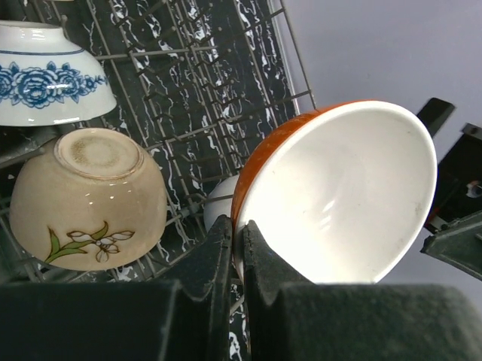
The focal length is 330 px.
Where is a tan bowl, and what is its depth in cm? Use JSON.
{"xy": [89, 202], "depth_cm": 21.0}
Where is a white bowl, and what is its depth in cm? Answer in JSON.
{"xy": [337, 182], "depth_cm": 18.9}
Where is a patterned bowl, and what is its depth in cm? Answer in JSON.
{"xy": [25, 80], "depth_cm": 20.7}
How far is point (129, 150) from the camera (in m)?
0.247
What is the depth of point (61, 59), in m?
0.223
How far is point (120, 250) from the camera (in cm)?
23.0
